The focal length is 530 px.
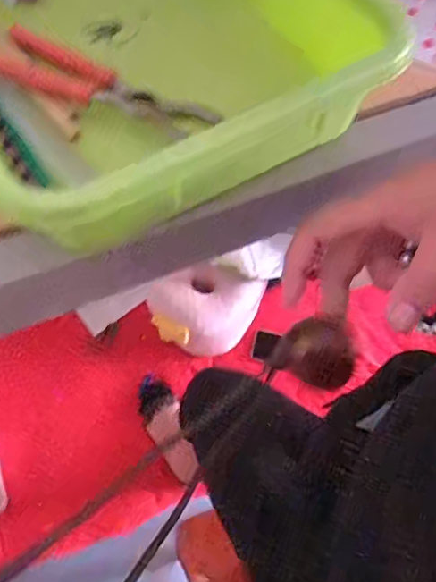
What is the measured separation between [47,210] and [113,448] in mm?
975

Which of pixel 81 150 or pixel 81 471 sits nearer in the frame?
pixel 81 150

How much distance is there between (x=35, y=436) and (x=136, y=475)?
0.22 m

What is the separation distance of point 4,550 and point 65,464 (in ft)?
0.60

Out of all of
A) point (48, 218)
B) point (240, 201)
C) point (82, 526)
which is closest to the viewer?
point (48, 218)

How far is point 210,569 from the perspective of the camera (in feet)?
3.67

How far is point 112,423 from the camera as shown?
1127 mm

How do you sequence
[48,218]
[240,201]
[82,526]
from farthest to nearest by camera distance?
[82,526]
[240,201]
[48,218]

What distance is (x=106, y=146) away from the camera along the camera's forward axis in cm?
32.2

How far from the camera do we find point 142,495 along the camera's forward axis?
1.12 metres

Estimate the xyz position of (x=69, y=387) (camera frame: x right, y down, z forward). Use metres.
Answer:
(-0.310, 0.199, 1.116)

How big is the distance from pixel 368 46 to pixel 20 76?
21.8 cm

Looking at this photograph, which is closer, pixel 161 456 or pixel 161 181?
pixel 161 181

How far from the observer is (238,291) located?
111.5cm

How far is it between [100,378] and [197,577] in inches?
17.75

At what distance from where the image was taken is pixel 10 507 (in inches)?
41.56

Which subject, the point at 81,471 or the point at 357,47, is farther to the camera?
the point at 81,471

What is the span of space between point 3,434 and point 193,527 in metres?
0.43

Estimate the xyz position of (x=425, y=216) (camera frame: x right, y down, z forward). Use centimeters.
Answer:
(12.9, -4.7, 32.8)

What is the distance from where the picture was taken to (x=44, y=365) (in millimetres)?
1107

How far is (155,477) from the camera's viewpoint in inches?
44.19

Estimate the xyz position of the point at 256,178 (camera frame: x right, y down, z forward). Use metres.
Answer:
(0.023, -0.066, 0.305)

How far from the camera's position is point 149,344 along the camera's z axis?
113.8 centimetres
